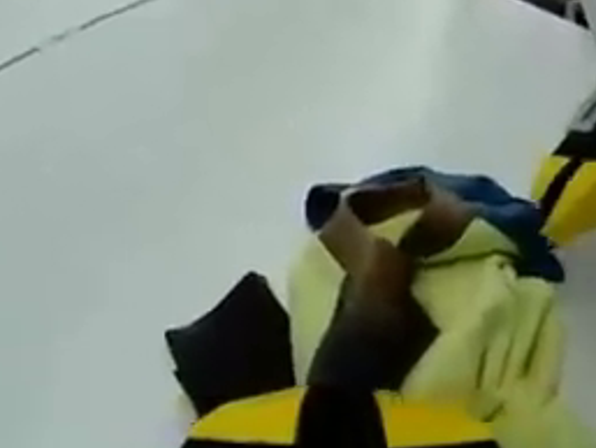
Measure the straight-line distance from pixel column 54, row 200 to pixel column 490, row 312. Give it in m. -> Looks like 0.237 m.
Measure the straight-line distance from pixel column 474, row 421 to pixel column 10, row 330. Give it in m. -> Looks like 0.205 m.
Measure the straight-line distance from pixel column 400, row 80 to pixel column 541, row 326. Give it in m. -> Looks like 0.282 m.
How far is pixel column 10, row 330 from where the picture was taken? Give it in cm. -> 20.1 cm from the camera.
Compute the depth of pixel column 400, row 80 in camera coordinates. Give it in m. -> Its depth is about 0.407 m.
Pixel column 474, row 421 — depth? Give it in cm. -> 9.7 cm, roughly.
